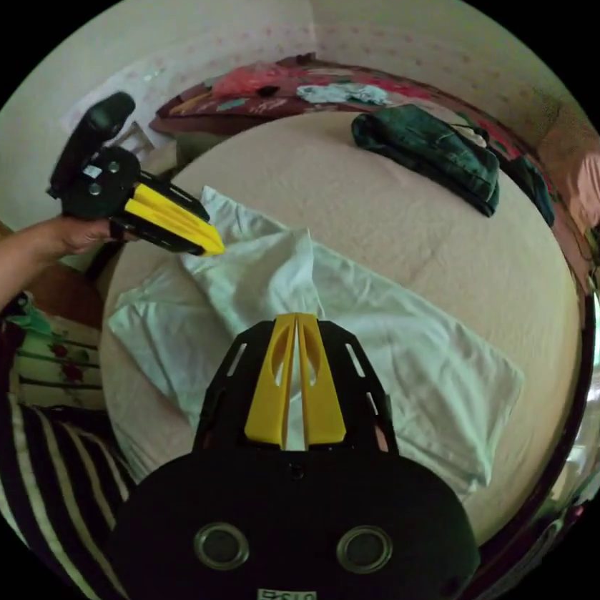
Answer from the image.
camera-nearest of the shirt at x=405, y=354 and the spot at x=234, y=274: The shirt at x=405, y=354.
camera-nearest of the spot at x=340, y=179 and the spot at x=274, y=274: The spot at x=274, y=274.
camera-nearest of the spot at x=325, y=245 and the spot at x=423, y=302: The spot at x=423, y=302.
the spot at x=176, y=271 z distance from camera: 22.3 centimeters.
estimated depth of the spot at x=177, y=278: 21.9 centimeters.
